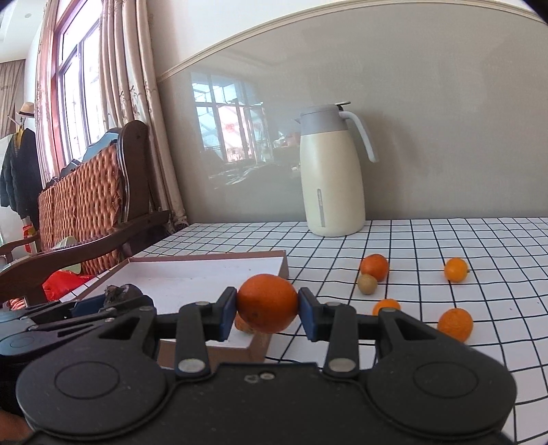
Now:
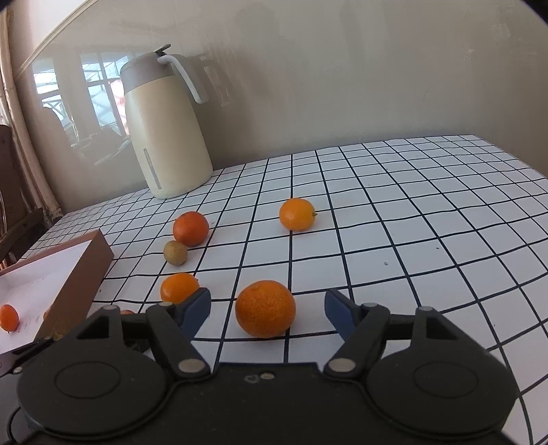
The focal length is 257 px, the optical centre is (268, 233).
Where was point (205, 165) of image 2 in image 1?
[362, 214]
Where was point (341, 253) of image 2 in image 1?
[484, 300]
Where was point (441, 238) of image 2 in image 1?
[540, 296]
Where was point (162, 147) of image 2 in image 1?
[334, 192]
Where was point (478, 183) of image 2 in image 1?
out of view
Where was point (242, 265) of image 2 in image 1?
[421, 301]
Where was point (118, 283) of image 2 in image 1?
hidden
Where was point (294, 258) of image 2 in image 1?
[456, 300]
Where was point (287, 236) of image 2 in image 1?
[447, 285]
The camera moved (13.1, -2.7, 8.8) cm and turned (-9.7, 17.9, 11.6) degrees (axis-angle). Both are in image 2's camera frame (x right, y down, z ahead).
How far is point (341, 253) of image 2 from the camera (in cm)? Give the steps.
Match in image 1: (484, 300)
Lens distortion: too large to triangulate
Depth: about 21.8 cm
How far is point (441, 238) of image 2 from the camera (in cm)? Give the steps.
Match in image 1: (540, 296)
Lens distortion: too large to triangulate
Depth: about 19.6 cm
